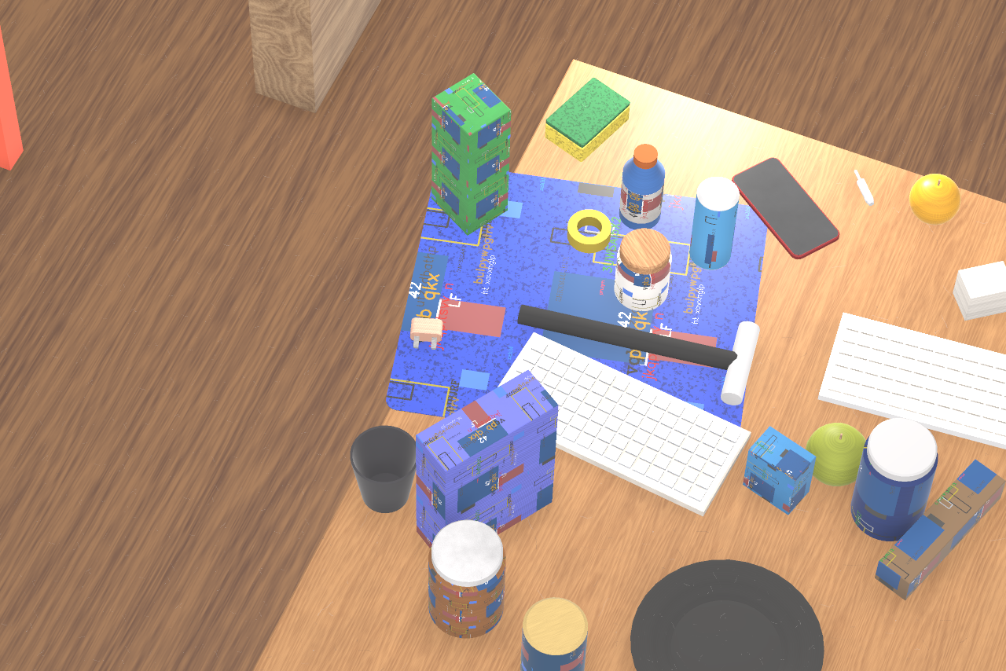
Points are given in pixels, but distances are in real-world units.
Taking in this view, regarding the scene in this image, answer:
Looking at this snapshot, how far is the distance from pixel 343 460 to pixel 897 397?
47.70 inches

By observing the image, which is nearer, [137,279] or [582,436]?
[582,436]

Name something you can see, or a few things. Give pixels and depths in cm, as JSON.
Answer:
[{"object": "can", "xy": [554, 636], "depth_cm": 331.0}]

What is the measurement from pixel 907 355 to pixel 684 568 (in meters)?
0.420

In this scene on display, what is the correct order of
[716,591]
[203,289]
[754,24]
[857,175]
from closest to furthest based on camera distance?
[716,591]
[857,175]
[203,289]
[754,24]

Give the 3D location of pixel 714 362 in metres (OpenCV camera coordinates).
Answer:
(0.261, 0.033, 3.633)

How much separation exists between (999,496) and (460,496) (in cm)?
66.8

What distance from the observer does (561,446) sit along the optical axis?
357.1 centimetres

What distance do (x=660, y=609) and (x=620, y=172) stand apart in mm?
653

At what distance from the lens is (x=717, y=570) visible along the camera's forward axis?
11.396 feet

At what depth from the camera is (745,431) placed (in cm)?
358.2

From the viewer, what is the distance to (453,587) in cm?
333.6

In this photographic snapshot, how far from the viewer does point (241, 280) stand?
4.759m

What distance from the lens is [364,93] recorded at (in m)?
4.983

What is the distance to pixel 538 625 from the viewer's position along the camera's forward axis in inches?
130.65

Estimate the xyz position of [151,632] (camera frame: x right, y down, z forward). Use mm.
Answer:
(-525, 444, 4393)

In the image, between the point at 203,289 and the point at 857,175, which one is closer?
the point at 857,175

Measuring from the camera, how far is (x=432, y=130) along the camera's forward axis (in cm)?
367.0
